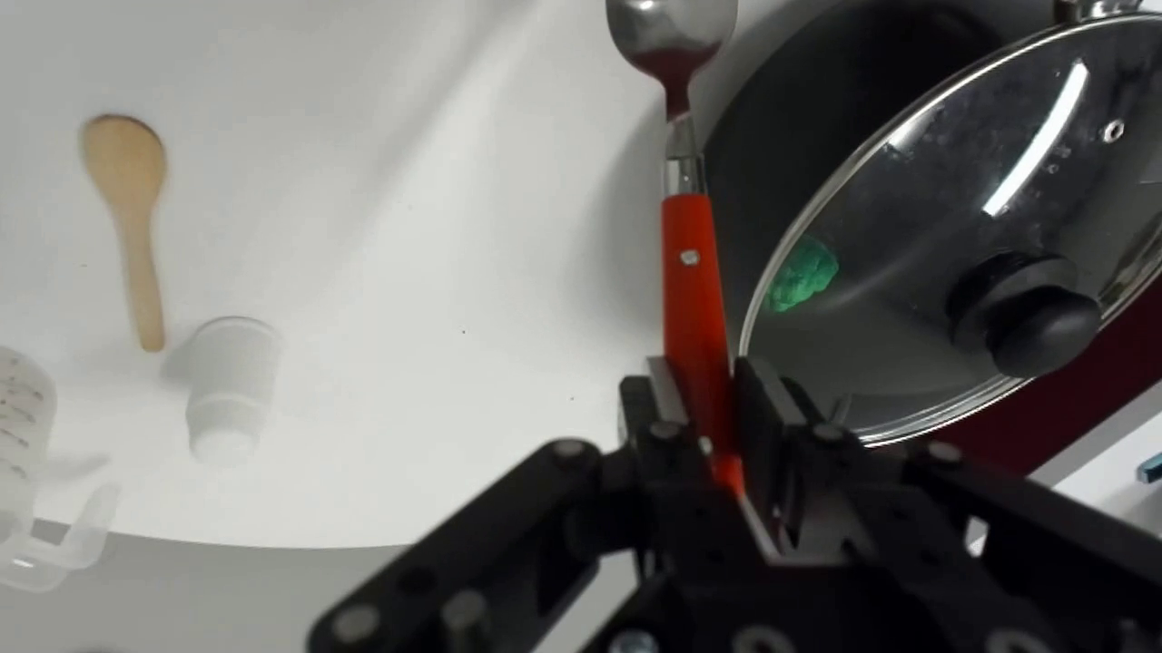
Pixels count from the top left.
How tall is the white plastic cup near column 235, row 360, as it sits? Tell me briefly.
As it sits, the white plastic cup near column 235, row 360 is 0.064m tall.

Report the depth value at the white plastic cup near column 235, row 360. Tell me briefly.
The white plastic cup near column 235, row 360 lies at roughly 0.336m from the camera.

